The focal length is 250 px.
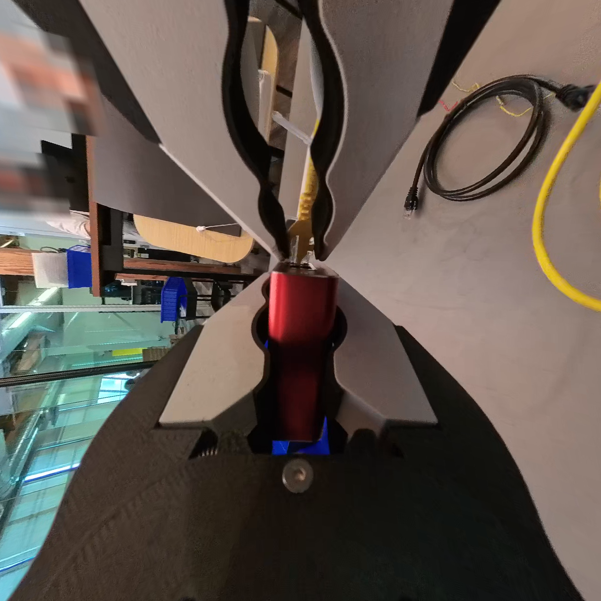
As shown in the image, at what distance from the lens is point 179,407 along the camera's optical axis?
0.216 ft

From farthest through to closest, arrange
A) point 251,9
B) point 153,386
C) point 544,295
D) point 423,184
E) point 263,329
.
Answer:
1. point 251,9
2. point 423,184
3. point 544,295
4. point 263,329
5. point 153,386

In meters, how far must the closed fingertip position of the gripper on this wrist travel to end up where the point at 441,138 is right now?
0.292

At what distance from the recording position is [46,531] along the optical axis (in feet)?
12.843

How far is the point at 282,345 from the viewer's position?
8.7cm

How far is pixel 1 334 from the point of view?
3.044m

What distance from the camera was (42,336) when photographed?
12.781 ft

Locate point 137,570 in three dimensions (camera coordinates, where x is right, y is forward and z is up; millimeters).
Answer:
(-25, 38, -41)

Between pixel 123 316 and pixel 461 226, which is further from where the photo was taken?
pixel 123 316

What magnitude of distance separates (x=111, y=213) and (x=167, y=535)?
1.764 m

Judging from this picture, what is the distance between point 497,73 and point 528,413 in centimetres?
34.6

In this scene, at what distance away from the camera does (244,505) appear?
45 mm

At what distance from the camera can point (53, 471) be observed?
4518 millimetres

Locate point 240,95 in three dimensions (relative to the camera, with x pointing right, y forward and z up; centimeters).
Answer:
(-1.6, 6.7, 5.4)

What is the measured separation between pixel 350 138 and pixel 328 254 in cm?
4.8

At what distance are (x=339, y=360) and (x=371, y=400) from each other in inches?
0.61

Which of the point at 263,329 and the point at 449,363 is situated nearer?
the point at 263,329

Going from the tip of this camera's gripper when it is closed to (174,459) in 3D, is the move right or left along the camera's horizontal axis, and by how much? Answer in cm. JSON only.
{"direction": "left", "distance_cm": 2.8}

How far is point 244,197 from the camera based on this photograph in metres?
0.075

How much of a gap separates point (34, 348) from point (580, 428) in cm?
563.0

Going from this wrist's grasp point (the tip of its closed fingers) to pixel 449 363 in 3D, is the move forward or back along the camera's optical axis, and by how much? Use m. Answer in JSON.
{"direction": "forward", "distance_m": 0.152}

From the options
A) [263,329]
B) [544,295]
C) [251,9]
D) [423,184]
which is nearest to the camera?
[263,329]

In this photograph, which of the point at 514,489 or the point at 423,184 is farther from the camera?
the point at 423,184

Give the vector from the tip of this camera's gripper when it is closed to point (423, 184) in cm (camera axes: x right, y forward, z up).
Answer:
(16.1, 18.1, 13.8)

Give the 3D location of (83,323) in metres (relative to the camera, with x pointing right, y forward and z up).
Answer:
(-3.563, 4.144, -0.378)

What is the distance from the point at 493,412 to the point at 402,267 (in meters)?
0.198

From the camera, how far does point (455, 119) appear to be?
0.964 feet
